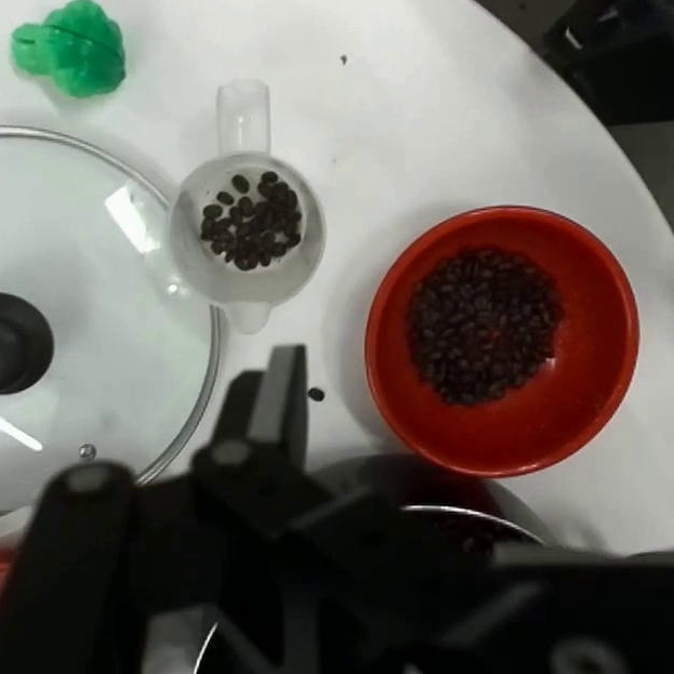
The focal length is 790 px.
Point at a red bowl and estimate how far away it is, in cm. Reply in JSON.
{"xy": [592, 351], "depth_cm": 52.3}
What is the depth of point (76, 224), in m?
0.48
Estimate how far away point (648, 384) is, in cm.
55.4
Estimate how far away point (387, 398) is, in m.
0.49
